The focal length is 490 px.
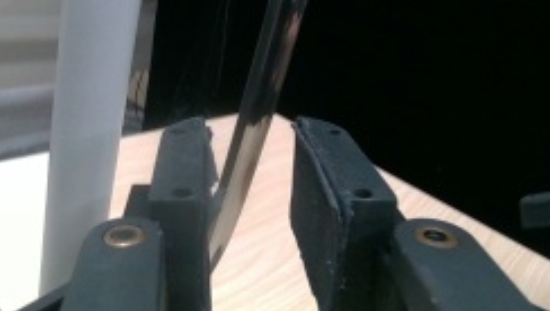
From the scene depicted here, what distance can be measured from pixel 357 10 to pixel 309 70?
216mm

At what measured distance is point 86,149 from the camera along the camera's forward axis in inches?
4.80

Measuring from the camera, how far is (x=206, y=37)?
4.776 feet

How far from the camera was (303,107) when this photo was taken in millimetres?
1475

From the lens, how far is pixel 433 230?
7.6cm

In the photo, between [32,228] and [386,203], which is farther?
[32,228]

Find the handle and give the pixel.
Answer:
(264,84)

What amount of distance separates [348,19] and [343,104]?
23.4cm

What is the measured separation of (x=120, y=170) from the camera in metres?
0.472

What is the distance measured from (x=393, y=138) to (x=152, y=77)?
0.690 m

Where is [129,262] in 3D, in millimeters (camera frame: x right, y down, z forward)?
(-19, 14, 63)

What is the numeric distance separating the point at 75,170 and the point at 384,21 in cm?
125.6

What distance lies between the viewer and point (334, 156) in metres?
0.093

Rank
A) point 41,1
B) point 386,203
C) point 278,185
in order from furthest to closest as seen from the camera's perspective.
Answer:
1. point 41,1
2. point 278,185
3. point 386,203

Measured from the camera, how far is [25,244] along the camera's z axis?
1.130 feet

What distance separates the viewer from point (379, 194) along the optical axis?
80 millimetres

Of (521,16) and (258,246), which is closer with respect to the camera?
(258,246)

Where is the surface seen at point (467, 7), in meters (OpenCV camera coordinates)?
(0.435, -0.339, 1.170)
